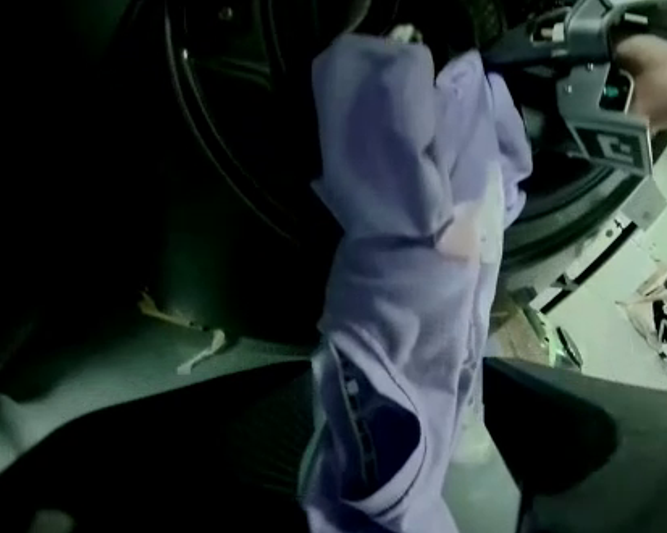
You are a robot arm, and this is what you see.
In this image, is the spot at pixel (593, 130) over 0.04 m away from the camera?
yes
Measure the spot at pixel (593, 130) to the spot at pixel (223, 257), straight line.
0.296 m
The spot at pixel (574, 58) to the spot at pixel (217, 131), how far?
0.249 m
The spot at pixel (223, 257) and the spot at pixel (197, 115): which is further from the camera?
the spot at pixel (223, 257)
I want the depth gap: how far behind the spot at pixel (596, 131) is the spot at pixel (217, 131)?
0.074 m
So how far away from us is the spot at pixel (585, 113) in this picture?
0.075 m
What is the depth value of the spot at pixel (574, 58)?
0.073 m
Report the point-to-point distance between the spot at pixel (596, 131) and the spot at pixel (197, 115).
0.254 m
